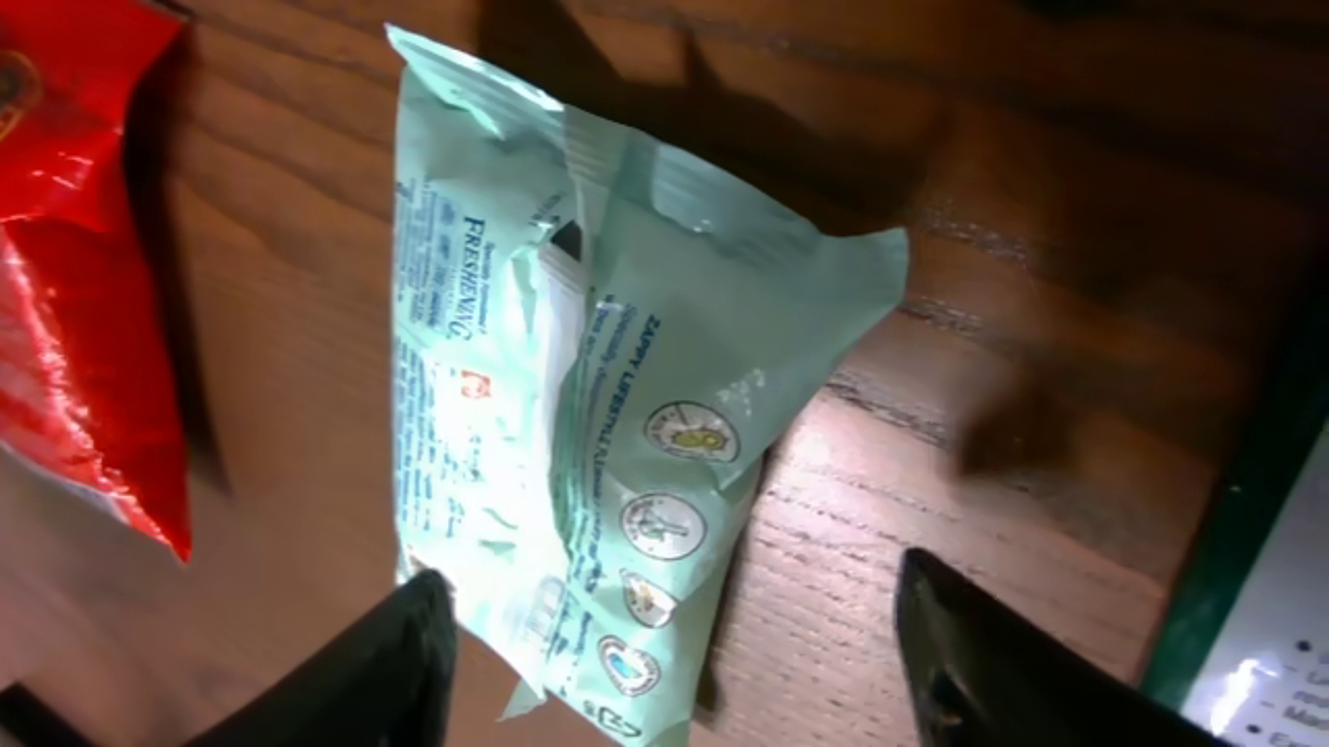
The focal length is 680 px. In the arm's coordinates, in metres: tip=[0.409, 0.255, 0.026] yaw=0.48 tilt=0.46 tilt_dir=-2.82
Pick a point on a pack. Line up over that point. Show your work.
Pack: at (605, 418)
Spot straight below the gripper: (684, 579)
Error right in the picture ~ -0.009 m
Error up in the picture ~ 0.027 m
Picture right, in the arm's axes = (cos(yaw), sin(yaw)) = (cos(0.48), sin(0.48)) = (0.887, 0.462)
Picture up, in the arm's axes = (-sin(yaw), cos(yaw)) = (-0.462, 0.887)
Move = error right * picture right + error up * picture up = -0.009 * (0.887, 0.462) + 0.027 * (-0.462, 0.887) = (-0.020, 0.020) m
Goal = tip + move = (0.409, 0.255) + (-0.020, 0.020) = (0.389, 0.275) m
Distance to move = sqrt((-0.020)**2 + 0.020**2) = 0.028 m
Already lined up (within 0.02 m)? 0.028 >= 0.02, so no
